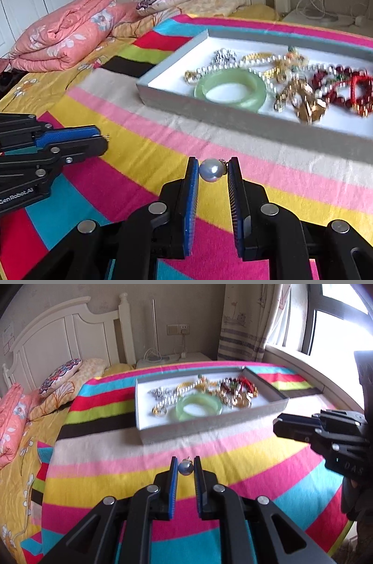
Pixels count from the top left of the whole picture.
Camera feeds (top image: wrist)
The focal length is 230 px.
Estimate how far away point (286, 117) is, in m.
0.219
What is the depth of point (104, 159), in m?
0.212
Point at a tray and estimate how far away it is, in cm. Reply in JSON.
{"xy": [285, 137], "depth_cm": 18.6}
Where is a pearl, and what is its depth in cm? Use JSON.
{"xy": [211, 169], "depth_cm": 11.9}
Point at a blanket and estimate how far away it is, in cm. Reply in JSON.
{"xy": [359, 217], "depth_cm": 12.7}
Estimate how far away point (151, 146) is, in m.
0.218
